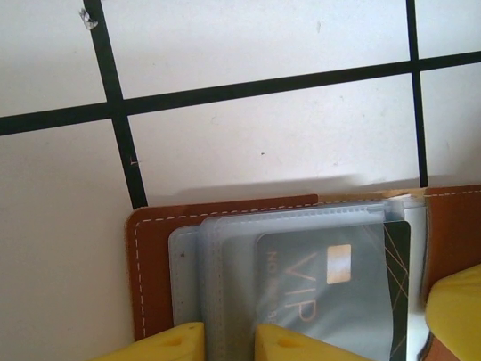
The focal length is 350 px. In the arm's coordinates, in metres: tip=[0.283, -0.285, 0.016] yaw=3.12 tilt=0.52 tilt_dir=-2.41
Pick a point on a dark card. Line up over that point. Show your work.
Dark card: pixel (397, 291)
Where the gripper would land: (229, 340)
Gap right in the picture ≈ 0.055 m
Gap up in the picture ≈ 0.008 m
Picture right, in the arm's axes = (cos(yaw), sin(yaw)) = (cos(3.12), sin(3.12)) = (-1.000, 0.022)
Picture up, in the arm's axes = (-sin(yaw), cos(yaw)) = (-0.022, -1.000)
Move = gap right × picture right + gap up × picture up = 0.055 × (-1.000, 0.022) + 0.008 × (-0.022, -1.000) = (-0.055, -0.007) m
Goal = tip + move = (0.283, -0.285) + (-0.055, -0.007) = (0.228, -0.292) m
Distance to move = √((-0.055)² + (-0.007)²) = 0.055 m
Lined up to begin with (within 0.02 m)? 0.055 ≥ 0.02, so no
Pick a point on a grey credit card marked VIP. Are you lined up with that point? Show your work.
Grey credit card marked VIP: pixel (325, 282)
Where the gripper would land: (229, 340)
Gap right in the picture ≈ 0.027 m
Gap up in the picture ≈ 0.015 m
Picture right, in the arm's axes = (cos(yaw), sin(yaw)) = (cos(3.12), sin(3.12)) = (-1.000, 0.022)
Picture up, in the arm's axes = (-sin(yaw), cos(yaw)) = (-0.022, -1.000)
Move = gap right × picture right + gap up × picture up = 0.027 × (-1.000, 0.022) + 0.015 × (-0.022, -1.000) = (-0.027, -0.014) m
Goal = tip + move = (0.283, -0.285) + (-0.027, -0.014) = (0.256, -0.299) m
Distance to move = √((-0.027)² + (-0.014)²) = 0.030 m
Lined up (within 0.02 m)? 0.030 ≥ 0.02, so no
